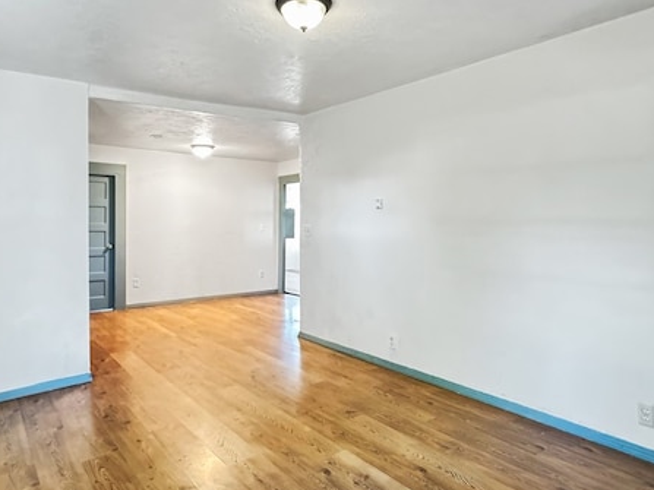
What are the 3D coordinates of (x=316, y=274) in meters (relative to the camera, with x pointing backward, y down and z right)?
(-4.73, 0.30, -0.12)

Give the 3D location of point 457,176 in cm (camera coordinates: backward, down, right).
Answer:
(-340, -52, 97)

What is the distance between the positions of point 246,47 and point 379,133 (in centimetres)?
155

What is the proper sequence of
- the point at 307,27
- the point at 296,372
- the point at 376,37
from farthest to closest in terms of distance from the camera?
the point at 296,372 → the point at 376,37 → the point at 307,27

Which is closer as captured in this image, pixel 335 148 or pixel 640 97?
pixel 640 97

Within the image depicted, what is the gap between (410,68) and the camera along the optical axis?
10.8ft

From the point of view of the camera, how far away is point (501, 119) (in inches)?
122

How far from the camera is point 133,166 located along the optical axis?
6.36m

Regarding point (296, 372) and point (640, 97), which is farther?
point (296, 372)

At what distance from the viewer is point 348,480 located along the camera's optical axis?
2.29m

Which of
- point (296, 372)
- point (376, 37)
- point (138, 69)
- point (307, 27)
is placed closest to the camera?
point (307, 27)

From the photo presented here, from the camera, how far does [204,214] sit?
23.3 feet

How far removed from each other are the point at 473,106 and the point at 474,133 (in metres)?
0.20

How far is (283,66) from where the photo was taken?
3.19 metres

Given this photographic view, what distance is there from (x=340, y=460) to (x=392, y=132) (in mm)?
2591

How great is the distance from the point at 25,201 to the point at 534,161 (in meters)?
3.62

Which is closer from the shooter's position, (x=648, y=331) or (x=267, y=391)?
(x=648, y=331)

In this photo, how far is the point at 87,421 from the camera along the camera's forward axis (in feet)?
9.40

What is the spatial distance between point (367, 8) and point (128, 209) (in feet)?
16.9

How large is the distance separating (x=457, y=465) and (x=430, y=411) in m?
0.68

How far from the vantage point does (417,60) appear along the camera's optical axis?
313cm

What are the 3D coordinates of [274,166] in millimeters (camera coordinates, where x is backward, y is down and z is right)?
(-7854, -1404, -943)

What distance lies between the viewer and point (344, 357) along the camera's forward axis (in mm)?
4302
